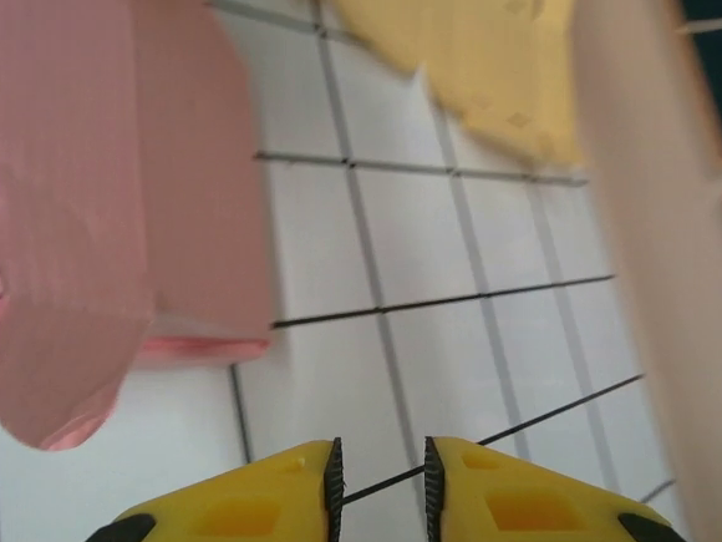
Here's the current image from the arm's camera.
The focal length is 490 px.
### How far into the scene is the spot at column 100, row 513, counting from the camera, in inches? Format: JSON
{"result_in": 7.9}

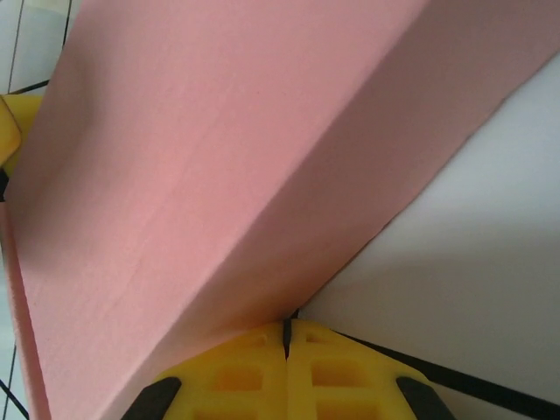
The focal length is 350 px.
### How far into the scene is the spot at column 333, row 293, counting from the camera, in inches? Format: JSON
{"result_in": 3.6}

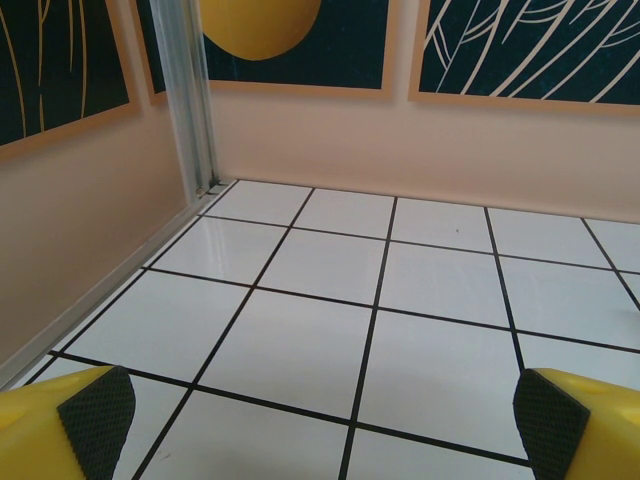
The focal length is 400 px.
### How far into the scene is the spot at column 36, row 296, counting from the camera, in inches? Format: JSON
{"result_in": 12.3}

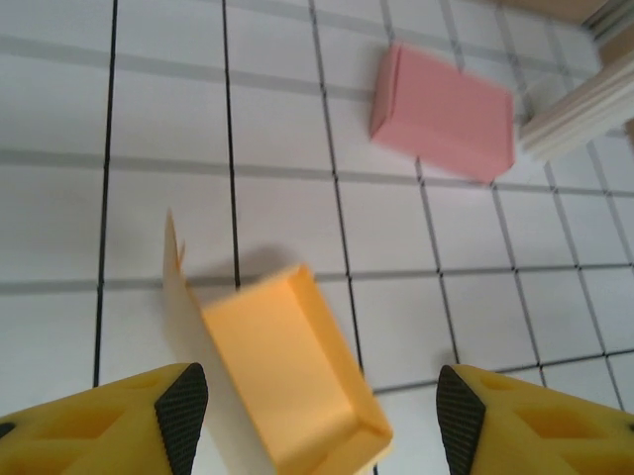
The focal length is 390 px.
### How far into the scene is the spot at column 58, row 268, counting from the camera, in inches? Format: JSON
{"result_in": 10.9}

